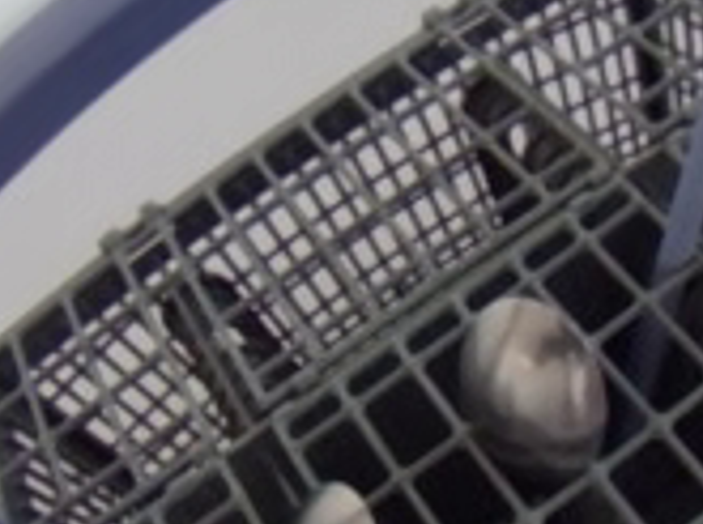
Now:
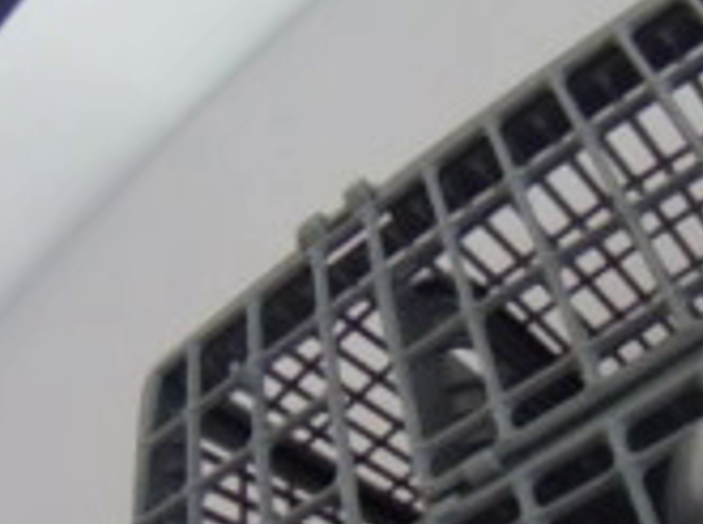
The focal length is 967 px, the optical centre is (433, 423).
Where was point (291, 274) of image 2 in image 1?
[99, 274]
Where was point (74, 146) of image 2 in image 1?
out of view
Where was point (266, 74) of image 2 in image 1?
out of view
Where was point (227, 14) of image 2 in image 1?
out of view
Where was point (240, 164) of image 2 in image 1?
out of view
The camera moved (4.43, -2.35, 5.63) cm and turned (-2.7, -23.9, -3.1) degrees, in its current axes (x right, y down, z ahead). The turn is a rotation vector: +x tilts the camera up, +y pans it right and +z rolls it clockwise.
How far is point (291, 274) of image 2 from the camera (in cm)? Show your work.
In image 1: (99, 274)
Lens distortion: too large to triangulate
Depth: about 18.3 cm
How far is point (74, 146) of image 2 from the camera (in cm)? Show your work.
In image 1: out of view, so can't triangulate
Depth: about 55.4 cm
